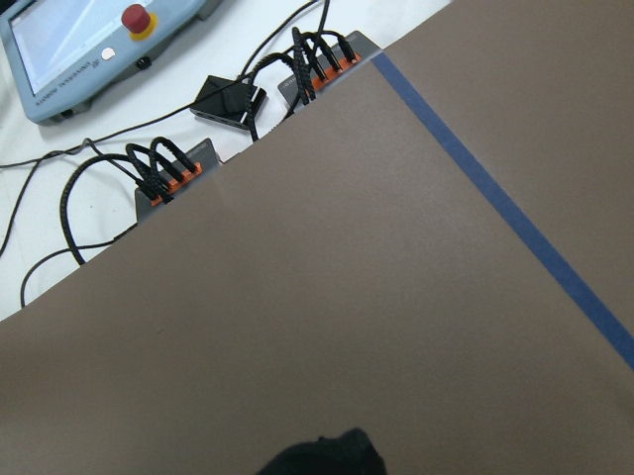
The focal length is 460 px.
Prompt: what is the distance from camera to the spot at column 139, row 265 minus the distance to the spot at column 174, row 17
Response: roughly -0.180 m

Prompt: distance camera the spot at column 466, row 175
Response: roughly 0.265 m

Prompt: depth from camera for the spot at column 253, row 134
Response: roughly 0.365 m

